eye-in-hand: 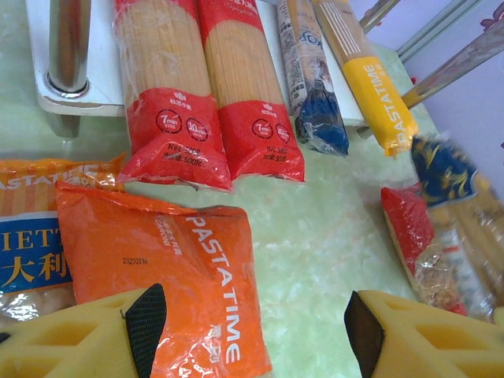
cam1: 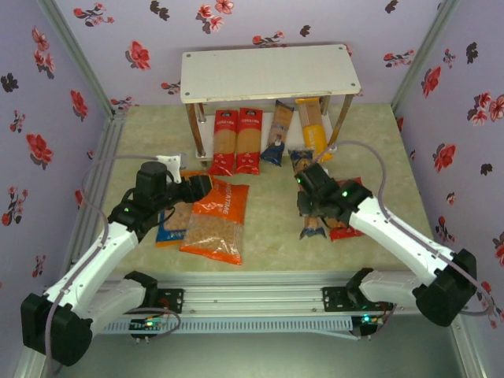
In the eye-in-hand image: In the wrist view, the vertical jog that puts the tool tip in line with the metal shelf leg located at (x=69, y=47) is 2.2 inches up.
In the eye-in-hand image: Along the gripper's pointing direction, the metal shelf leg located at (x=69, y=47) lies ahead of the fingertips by 5.8 inches.
